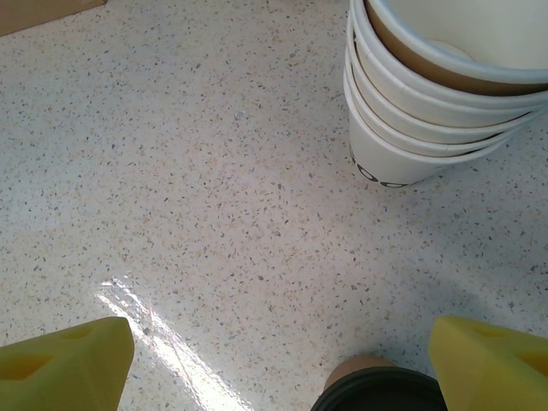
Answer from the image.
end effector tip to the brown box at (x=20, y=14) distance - 40 cm
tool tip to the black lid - 9 cm
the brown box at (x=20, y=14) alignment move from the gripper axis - 24 cm left, 10 cm up
